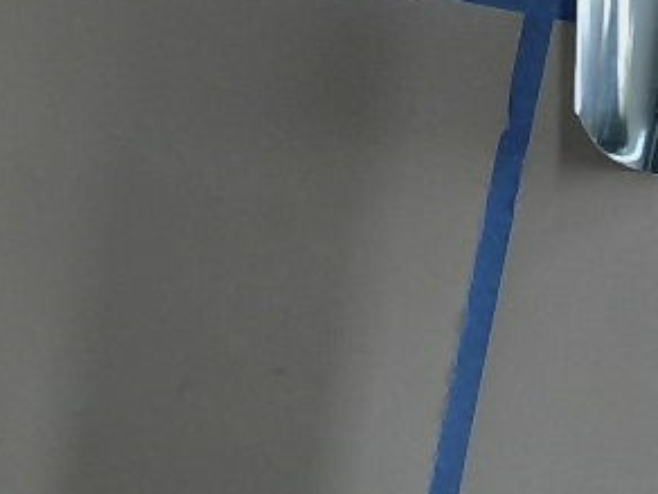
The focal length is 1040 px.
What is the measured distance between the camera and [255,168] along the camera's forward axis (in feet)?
1.164

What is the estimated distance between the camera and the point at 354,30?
13.67 inches

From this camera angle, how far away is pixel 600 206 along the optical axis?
0.340 metres

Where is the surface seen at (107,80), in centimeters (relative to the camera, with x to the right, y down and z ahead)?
(-7.4, -5.6, 36.0)

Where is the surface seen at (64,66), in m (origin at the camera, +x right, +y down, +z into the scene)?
(-0.088, -0.061, 0.361)

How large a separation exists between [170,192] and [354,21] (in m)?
0.085

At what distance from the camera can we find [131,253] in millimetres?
362

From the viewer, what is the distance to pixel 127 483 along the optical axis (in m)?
0.368

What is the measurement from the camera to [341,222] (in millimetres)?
352

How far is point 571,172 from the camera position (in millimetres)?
340

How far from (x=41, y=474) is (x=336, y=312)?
4.47 inches

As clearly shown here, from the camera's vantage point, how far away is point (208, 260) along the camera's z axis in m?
0.359

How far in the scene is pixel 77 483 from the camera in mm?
370

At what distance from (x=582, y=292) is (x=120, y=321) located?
15.5 centimetres

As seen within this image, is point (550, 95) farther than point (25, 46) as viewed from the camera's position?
No

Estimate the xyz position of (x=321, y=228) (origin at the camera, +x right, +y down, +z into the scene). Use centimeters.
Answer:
(-0.2, -0.6, 35.3)

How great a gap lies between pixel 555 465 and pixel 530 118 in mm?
117

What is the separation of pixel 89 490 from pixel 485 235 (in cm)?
15.9
